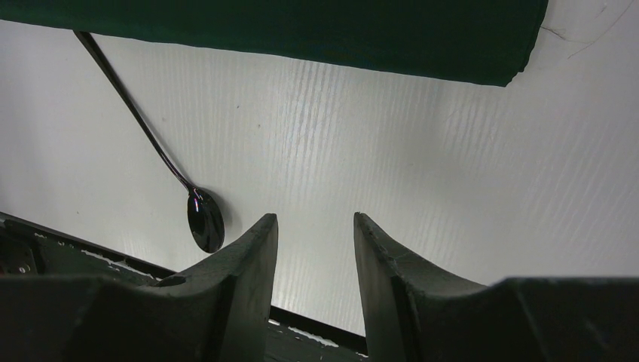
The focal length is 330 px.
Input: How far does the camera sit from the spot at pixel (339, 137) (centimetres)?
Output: Estimated at 22.2 cm.
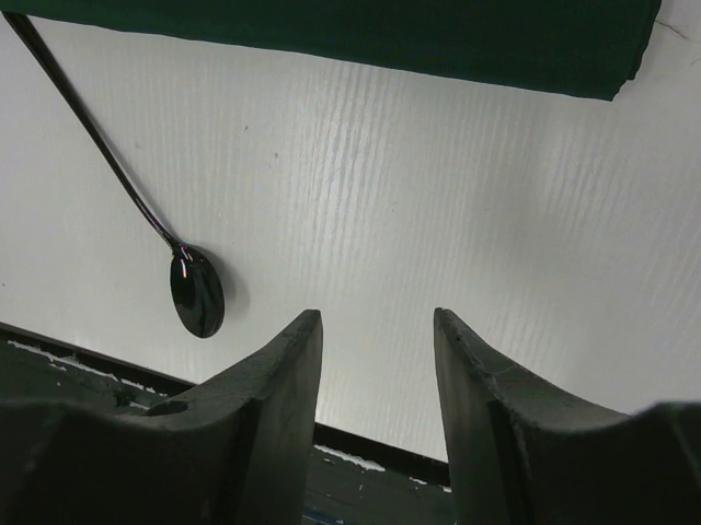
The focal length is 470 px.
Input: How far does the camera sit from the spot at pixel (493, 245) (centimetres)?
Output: Estimated at 22.7 cm.
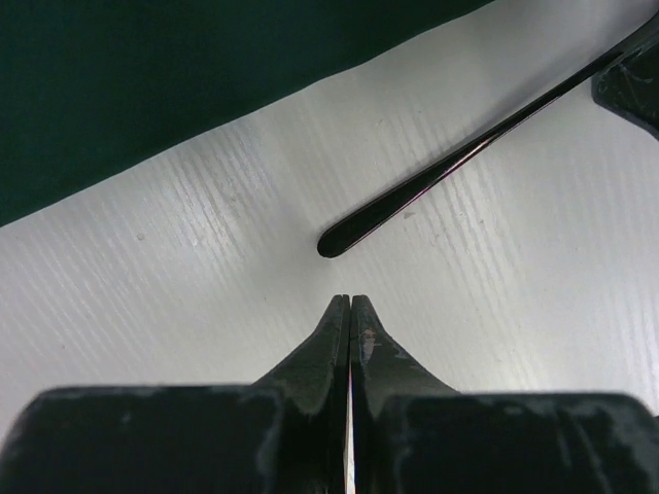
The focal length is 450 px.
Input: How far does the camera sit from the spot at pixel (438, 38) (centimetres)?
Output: Estimated at 15.4 cm.
